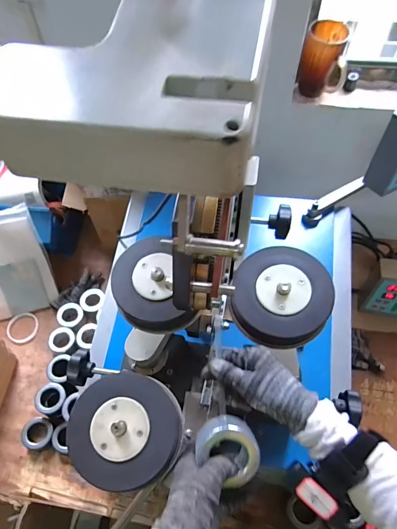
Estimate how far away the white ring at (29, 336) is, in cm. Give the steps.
Endpoints: (5, 329), (38, 329)
True span ≈ 8.8 cm
Apparent span = 38 - 5 = 33 px
Focal length ≈ 350 px
Depth = focal length · true span / apparent span = 350 · 8.8 / 33 = 93.3 cm
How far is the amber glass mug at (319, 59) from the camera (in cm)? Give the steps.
Endpoints: (333, 20), (302, 97)
True span ≈ 17.2 cm
Apparent span = √((333 - 302)² + (97 - 20)²) = 83 px
Depth = focal length · true span / apparent span = 350 · 17.2 / 83 = 72.5 cm
